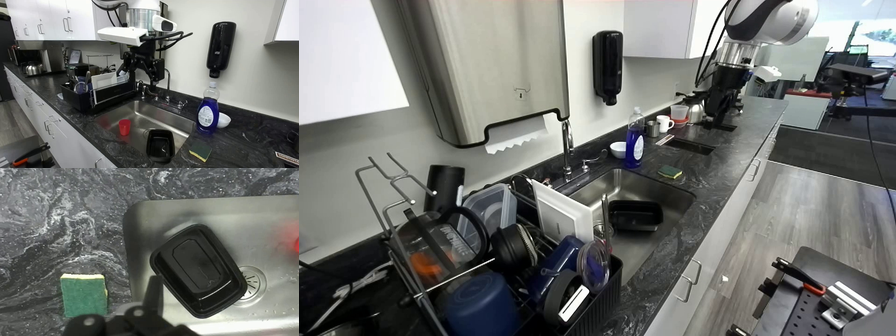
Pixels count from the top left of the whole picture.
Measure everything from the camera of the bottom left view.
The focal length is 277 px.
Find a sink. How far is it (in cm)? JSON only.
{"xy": [278, 210], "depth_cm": 60.0}
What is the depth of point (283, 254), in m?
0.65
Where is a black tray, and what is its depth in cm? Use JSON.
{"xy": [198, 270], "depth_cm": 64.4}
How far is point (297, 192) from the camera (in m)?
0.44
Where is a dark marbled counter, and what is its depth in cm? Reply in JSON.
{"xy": [19, 214], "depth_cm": 41.9}
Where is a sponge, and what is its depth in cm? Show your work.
Pixel: (83, 296)
Opposite edges: (62, 296), (107, 293)
Apparent size = sqrt((107 - 62)^2 + (296 - 293)^2) = 45 px
Physical size: about 7.5 cm
Distance from the camera = focal length * physical size / apparent size = 277 * 7.5 / 45 = 46.2 cm
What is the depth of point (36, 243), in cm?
44.1
